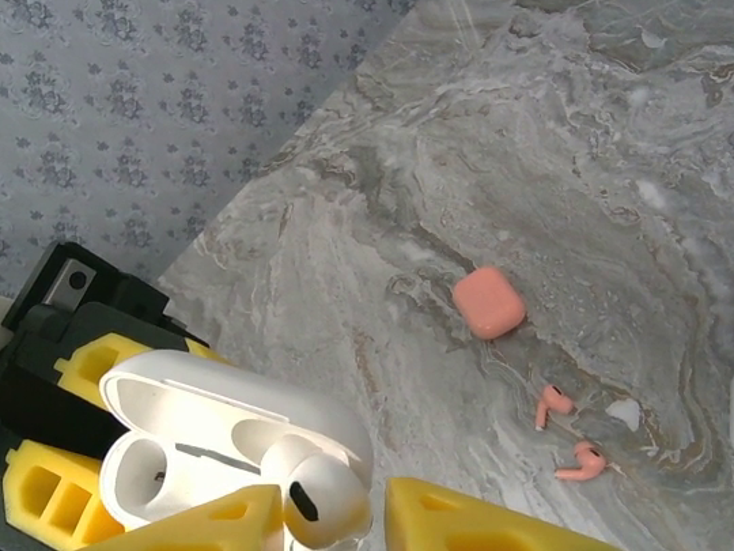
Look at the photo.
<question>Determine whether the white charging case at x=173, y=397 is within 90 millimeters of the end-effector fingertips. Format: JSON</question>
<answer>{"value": true}</answer>
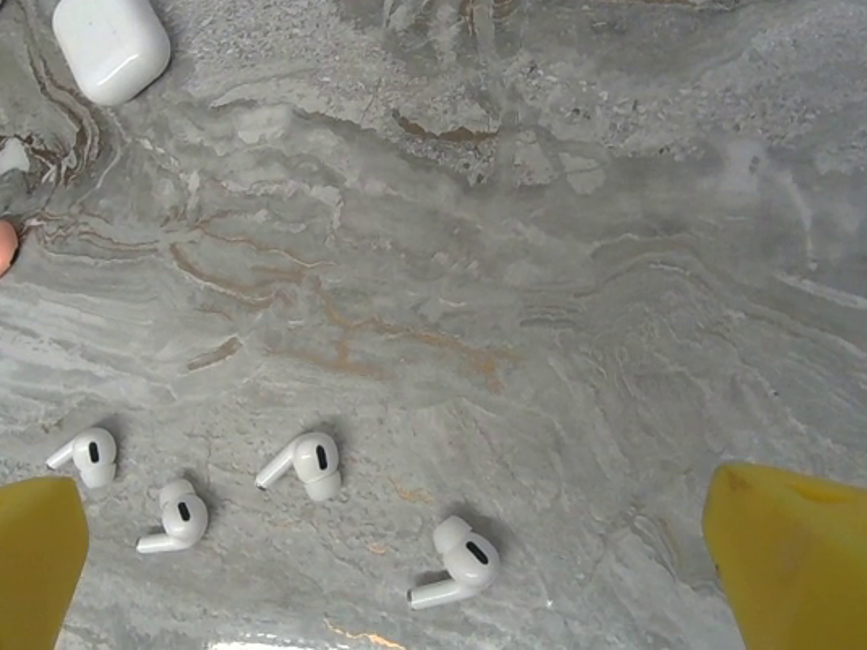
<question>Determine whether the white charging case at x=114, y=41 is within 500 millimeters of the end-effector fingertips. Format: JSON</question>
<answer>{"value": true}</answer>
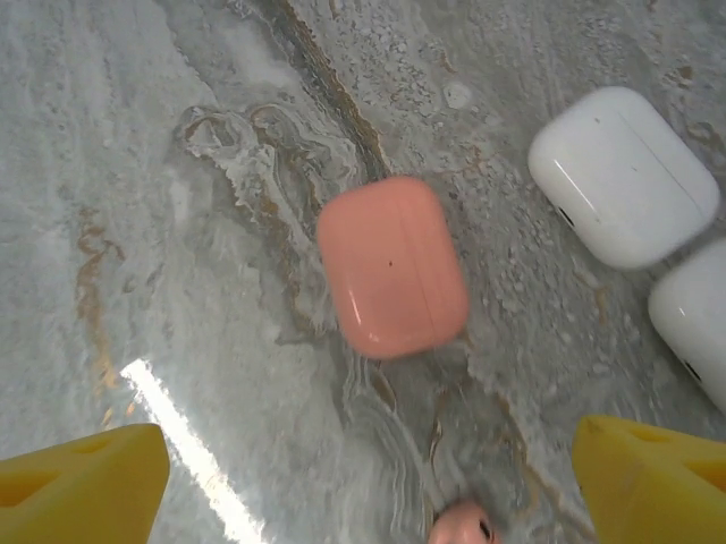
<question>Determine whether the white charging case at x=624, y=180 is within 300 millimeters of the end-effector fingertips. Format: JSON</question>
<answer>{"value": true}</answer>
